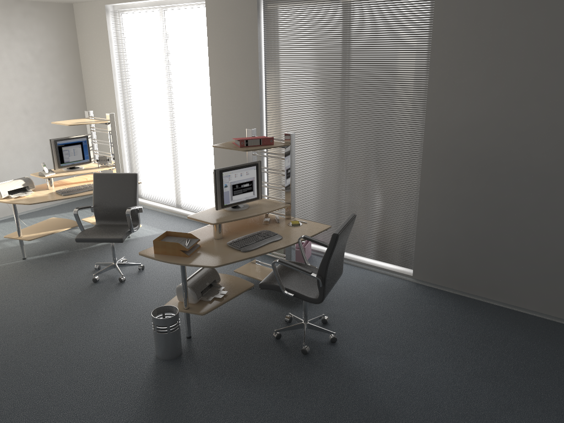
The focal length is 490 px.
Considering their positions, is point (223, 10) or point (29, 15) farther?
point (29, 15)

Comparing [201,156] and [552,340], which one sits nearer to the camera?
[552,340]

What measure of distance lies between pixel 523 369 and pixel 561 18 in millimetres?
2679

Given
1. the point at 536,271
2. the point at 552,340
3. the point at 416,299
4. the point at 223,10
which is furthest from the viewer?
the point at 223,10

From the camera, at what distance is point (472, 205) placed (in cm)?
451

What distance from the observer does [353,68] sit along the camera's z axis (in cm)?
494

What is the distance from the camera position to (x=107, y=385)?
3543mm

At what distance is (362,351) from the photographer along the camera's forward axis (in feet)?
12.8

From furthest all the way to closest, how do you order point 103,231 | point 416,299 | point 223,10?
1. point 223,10
2. point 103,231
3. point 416,299

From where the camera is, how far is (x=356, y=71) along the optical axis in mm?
4936

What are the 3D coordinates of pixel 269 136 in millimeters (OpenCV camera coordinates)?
(-154, -897, 5827)

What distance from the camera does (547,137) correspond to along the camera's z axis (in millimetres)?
3990

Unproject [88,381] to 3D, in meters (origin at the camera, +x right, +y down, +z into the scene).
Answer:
(-1.41, 1.25, 3.58)

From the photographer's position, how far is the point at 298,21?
518 centimetres

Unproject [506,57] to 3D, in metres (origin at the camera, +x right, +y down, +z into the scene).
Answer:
(1.85, -1.27, 4.02)

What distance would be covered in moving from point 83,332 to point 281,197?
8.96ft

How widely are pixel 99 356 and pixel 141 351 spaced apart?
0.32 m

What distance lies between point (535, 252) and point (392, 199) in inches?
55.4

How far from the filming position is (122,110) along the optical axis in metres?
7.42

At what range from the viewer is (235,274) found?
527 centimetres

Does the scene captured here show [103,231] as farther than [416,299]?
Yes

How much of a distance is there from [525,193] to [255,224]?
7.85 feet

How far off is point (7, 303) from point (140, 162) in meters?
3.24
